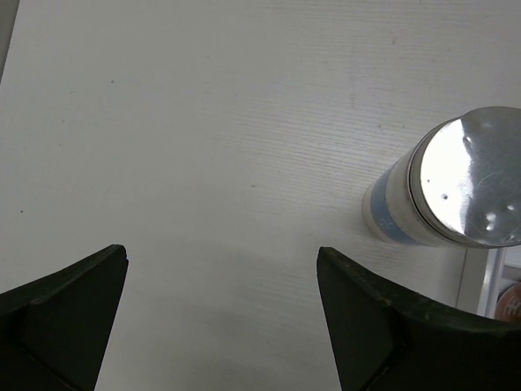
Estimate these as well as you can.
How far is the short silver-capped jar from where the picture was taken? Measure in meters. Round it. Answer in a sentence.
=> The short silver-capped jar sits 0.14 m from the camera.
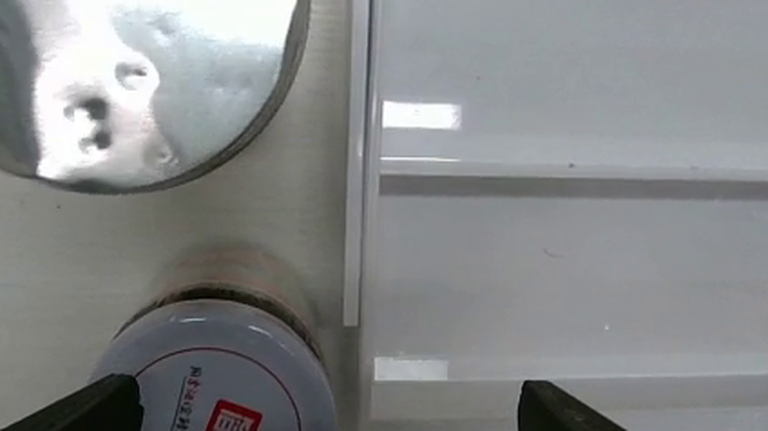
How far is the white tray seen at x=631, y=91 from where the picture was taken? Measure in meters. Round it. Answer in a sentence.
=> The white tray sits 0.25 m from the camera.
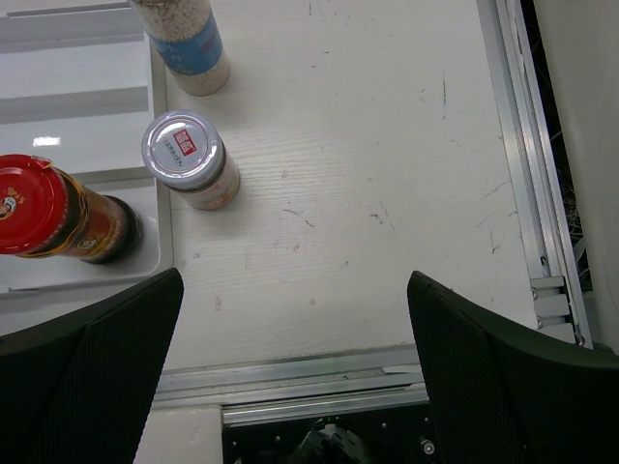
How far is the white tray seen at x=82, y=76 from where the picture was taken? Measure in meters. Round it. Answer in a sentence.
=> The white tray sits 0.39 m from the camera.
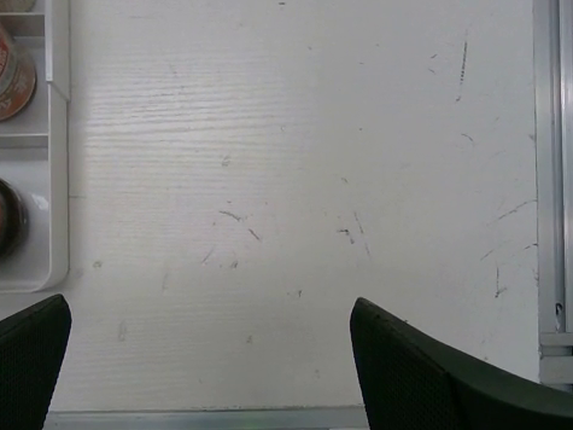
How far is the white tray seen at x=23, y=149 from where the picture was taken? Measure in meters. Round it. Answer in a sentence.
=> The white tray sits 0.34 m from the camera.
